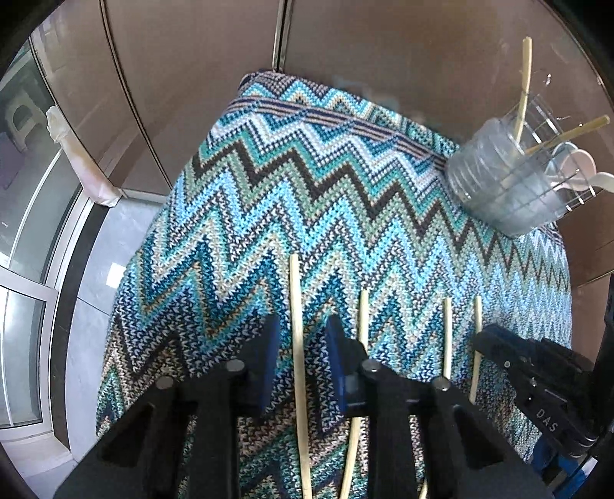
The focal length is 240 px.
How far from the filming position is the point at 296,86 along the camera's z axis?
205 millimetres

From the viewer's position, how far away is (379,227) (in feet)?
0.549

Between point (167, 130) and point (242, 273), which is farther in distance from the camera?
point (167, 130)

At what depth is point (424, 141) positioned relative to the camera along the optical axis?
8.67 inches

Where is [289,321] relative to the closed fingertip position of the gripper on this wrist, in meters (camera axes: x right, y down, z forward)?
(-0.009, 0.003, 0.007)

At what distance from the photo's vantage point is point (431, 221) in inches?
7.05

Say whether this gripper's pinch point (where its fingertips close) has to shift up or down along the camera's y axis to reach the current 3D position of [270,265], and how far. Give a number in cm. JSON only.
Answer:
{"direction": "up", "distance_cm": 3.0}

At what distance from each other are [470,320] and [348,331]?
0.373ft

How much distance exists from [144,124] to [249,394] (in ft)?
1.504

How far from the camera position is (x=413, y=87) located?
0.190 m

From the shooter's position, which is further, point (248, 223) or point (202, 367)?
point (248, 223)

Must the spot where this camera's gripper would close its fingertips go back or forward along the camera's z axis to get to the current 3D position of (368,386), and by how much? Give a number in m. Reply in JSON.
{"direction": "back", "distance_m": 0.058}

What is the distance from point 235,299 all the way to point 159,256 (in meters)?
0.059

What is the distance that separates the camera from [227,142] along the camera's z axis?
16.9cm

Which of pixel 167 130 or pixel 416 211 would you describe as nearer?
pixel 416 211

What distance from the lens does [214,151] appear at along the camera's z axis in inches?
6.51

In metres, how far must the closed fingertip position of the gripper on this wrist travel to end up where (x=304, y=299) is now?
0.016

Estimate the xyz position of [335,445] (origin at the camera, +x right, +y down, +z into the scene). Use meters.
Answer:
(0.020, 0.121, 0.117)

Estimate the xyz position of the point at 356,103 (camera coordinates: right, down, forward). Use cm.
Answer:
(5.8, -17.2, 21.7)

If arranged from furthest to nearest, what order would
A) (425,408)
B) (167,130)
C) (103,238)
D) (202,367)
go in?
(103,238) → (167,130) → (202,367) → (425,408)

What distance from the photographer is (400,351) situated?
0.143m

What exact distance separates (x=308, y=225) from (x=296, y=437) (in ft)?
0.460

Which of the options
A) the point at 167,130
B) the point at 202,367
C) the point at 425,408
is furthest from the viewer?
the point at 167,130

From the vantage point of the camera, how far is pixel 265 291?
0.460 feet

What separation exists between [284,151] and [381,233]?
9.9 cm

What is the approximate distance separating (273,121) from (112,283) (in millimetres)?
712

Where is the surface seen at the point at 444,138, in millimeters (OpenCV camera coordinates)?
(179, -153, 233)
